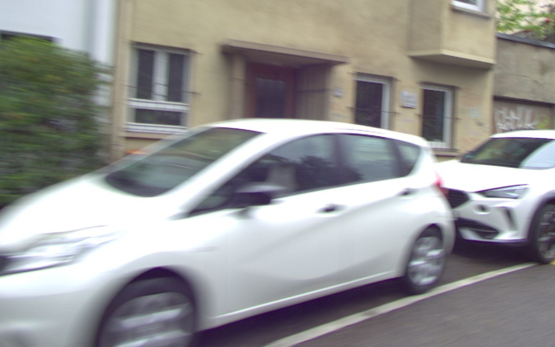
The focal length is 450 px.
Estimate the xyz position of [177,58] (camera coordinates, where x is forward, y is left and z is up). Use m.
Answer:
(7.48, 1.68, 1.85)

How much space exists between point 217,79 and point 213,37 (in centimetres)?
68

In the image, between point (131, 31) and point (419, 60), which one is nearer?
point (131, 31)

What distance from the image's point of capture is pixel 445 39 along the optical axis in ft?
28.7

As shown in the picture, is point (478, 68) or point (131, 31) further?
point (478, 68)

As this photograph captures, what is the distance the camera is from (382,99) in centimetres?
915

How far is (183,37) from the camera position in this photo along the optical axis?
735 centimetres

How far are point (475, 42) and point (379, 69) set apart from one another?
2188 millimetres

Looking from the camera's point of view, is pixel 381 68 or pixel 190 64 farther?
pixel 381 68

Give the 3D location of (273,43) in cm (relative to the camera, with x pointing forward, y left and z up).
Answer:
(793, 7, 223)

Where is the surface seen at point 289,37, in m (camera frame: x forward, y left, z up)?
(8.03, -0.21, 2.37)

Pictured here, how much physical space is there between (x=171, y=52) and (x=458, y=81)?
20.0ft

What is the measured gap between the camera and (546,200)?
504 cm

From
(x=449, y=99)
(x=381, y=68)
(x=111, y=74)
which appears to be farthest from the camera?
(x=449, y=99)

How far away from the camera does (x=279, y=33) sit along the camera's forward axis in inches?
313

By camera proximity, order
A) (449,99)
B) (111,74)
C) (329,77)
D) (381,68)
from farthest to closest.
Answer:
(449,99) → (381,68) → (329,77) → (111,74)

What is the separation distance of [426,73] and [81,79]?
6.81m

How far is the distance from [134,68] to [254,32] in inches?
83.6

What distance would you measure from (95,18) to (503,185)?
598cm

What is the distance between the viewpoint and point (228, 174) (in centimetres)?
298

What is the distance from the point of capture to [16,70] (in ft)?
17.0

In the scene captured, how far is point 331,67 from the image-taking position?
26.2 feet

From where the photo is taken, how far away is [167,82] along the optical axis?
24.7ft
